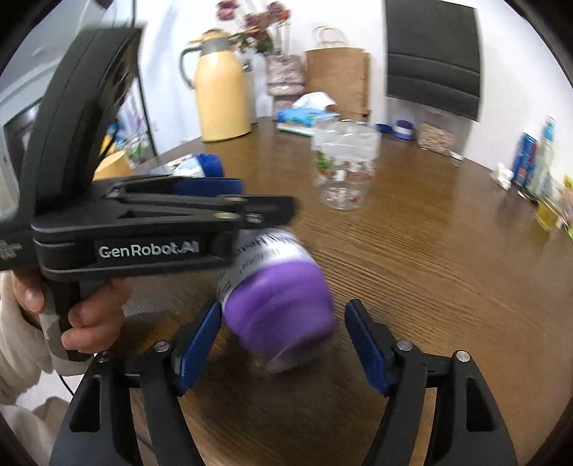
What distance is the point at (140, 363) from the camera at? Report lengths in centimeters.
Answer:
6 centimeters
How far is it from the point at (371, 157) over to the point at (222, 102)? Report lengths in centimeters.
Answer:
43 centimeters
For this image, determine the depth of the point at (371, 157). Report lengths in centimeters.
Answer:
20 centimeters
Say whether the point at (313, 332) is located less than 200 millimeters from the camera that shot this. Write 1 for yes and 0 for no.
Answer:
1
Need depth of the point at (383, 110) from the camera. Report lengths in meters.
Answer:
0.53 meters
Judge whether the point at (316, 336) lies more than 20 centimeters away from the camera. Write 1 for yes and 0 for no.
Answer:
0
